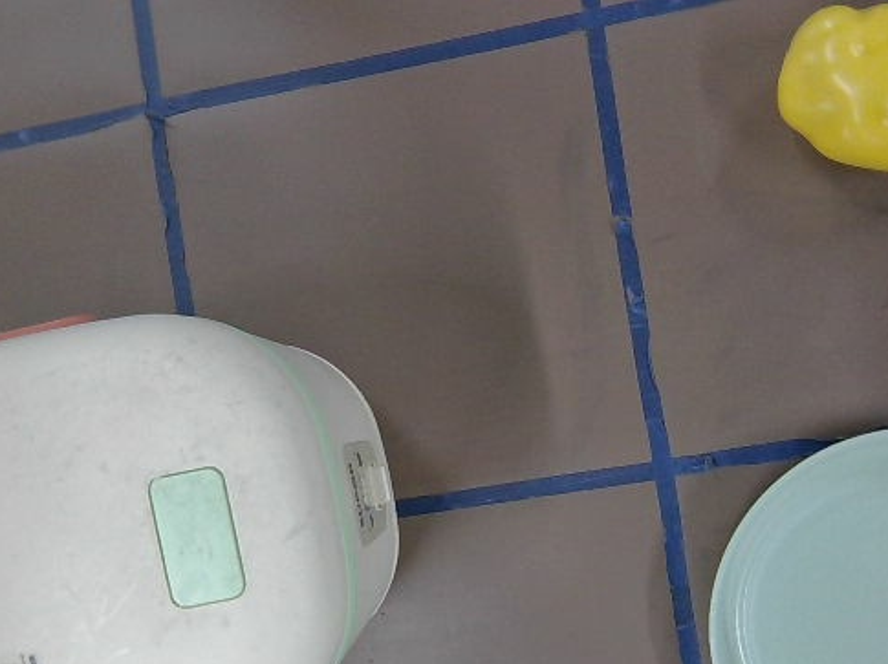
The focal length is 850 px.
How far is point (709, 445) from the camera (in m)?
0.452
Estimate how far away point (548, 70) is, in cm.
45.2
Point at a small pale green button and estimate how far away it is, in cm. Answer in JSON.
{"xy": [191, 500], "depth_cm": 28.5}
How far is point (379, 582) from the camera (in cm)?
39.2
